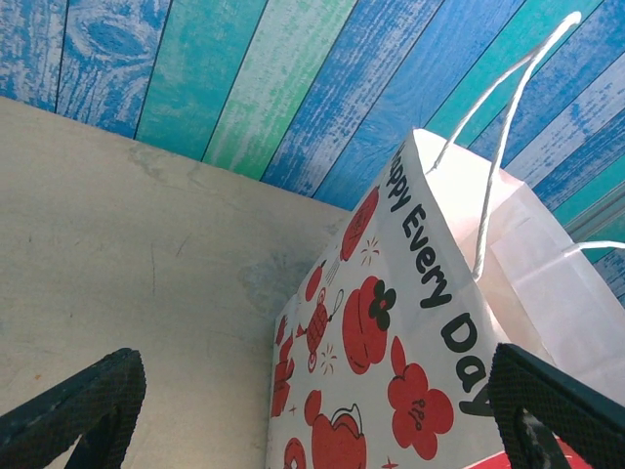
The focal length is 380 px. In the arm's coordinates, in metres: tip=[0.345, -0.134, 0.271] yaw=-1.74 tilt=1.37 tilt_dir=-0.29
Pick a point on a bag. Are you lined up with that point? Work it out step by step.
Bag: at (389, 332)
Going straight down, the gripper lands: below the picture
Offset right in the picture ≈ 0.077 m
Offset up in the picture ≈ 0.071 m
Picture right, in the arm's axes = (cos(yaw), sin(yaw)) = (cos(-1.74), sin(-1.74)) = (-0.168, -0.986)
Picture up, in the arm's axes = (-sin(yaw), cos(yaw)) = (0.986, -0.168)
Move = offset right * picture right + offset up * picture up = 0.077 * (-0.168, -0.986) + 0.071 * (0.986, -0.168) = (0.057, -0.088) m
New position = tip + move = (0.345, -0.134) + (0.057, -0.088) = (0.402, -0.222) m
Length of the move = sqrt(0.057^2 + (-0.088)^2) = 0.105 m
Lined up (within 0.02 m)? 0.105 >= 0.02, so no
